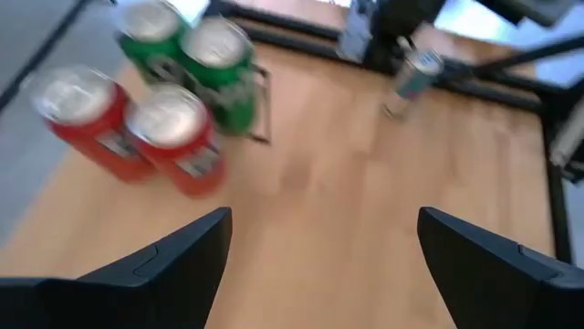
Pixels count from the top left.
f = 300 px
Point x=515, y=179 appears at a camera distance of 0.54 metres.
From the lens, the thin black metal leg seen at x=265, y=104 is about 0.56 metres away.
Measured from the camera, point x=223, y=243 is 0.10 metres away.
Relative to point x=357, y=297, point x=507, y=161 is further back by 0.11 metres.
